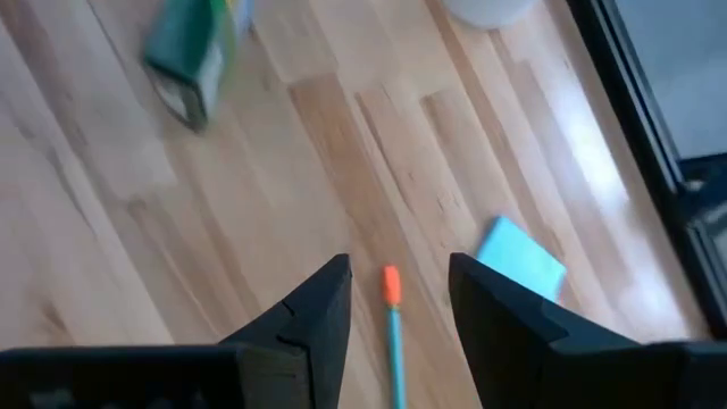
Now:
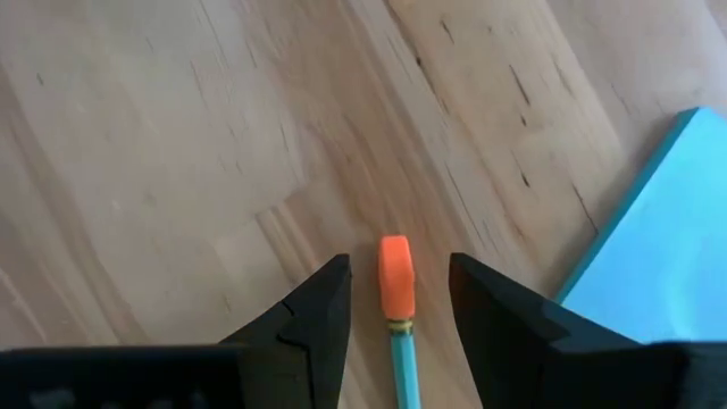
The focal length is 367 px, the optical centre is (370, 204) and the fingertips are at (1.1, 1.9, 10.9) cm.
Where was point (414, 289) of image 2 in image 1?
[396, 290]
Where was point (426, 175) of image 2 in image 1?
[401, 238]
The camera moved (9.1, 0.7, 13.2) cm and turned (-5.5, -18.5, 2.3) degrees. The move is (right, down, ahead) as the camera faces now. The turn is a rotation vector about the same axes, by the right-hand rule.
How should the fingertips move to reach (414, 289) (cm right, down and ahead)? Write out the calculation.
In image 1: (396, 290)
Lens distortion: small
Without the rotation = (396, 290) rotated by (5.5, 18.5, -2.3) degrees = (524, 255)
Disparity in x = 524 - 414 = 110 px
Pixels from centre = 524 - 370 = 154 px
Depth = (focal length * move right - pixels from centre * move ahead) / disparity = (367 * 9.1 - 154 * 13.2) / 110 = (3339.7 - 2032.8) / 110 = 1306.9 / 110 = 11.9 cm
Right of the camera = (x - centre x) * depth / focal length = (414 - 370) * 11.9 / 367 = 1.4 cm
Down from the camera = (y - centre y) * depth / focal length = (289 - 204) * 11.9 / 367 = 2.8 cm
Offset = (right, down, depth) - fingertips = (1.4, 2.8, 11.9) - (1.1, 1.9, 10.9) = (0.3, 0.9, 1.0) cm
Would closing now pinch that exact spot? maybe
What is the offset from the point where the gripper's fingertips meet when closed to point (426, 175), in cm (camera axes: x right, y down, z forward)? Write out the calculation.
In image 1: (401, 238)
Lens distortion: small
Without the rotation = (401, 238) rotated by (5.5, 18.5, -2.3) degrees = (529, 200)
Disparity in x = 529 - 426 = 103 px
Pixels from centre = 529 - 370 = 159 px
Depth = (focal length * move right - pixels from centre * move ahead) / disparity = (367 * 9.1 - 159 * 13.2) / 103 = (3339.7 - 2098.8) / 103 = 1240.9 / 103 = 12.0 cm
Right of the camera = (x - centre x) * depth / focal length = (426 - 370) * 12.0 / 367 = 1.8 cm
Down from the camera = (y - centre y) * depth / focal length = (175 - 204) * 12.0 / 367 = -0.9 cm
Offset = (right, down, depth) - fingertips = (1.8, -0.9, 12.0) - (1.1, 1.9, 10.9) = (0.7, -2.8, 1.1) cm
Would closing now pinch that exact spot? no
